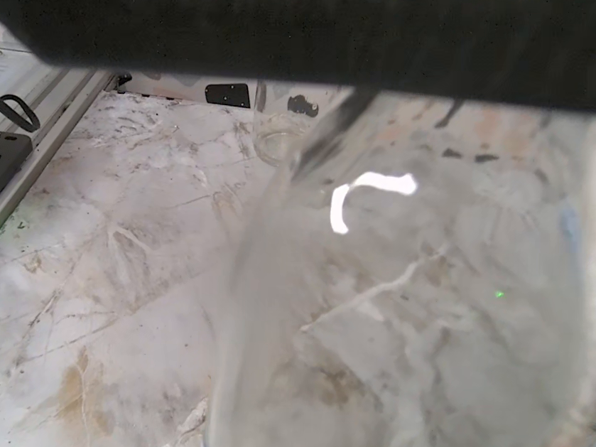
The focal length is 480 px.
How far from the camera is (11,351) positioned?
257mm

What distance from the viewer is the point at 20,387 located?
0.24 meters

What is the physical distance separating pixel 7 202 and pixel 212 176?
0.565ft

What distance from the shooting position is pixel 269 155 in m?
0.48

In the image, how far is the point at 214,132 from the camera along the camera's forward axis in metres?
0.50

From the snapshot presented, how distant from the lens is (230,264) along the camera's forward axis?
350mm

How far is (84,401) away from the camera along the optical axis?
24.2 centimetres

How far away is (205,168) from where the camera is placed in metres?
0.45

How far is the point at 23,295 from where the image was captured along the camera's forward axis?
0.29 metres

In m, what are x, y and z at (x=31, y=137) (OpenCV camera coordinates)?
(-0.253, -0.075, 0.433)

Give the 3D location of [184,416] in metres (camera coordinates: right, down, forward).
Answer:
(-0.064, 0.100, 0.247)

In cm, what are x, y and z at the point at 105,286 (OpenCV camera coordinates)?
(-13.3, 4.0, 31.0)

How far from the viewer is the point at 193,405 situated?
0.25 metres
